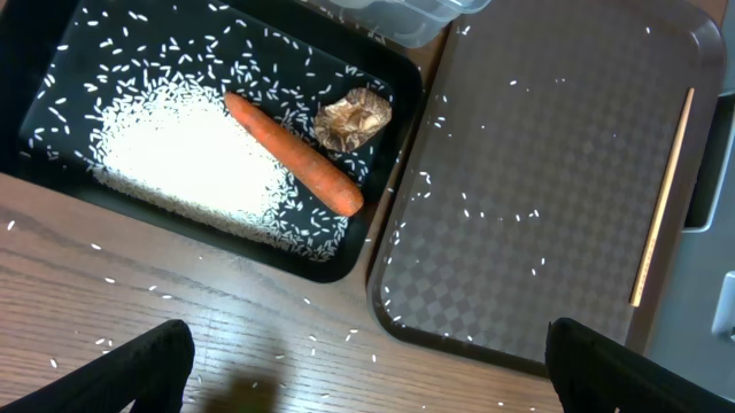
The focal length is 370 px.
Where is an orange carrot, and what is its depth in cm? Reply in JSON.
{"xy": [327, 182], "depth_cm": 28.9}
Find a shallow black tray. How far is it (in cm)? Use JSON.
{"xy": [35, 21], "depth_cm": 25.2}
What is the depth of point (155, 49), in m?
0.28
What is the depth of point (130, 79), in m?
0.28
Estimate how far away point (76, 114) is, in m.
0.27
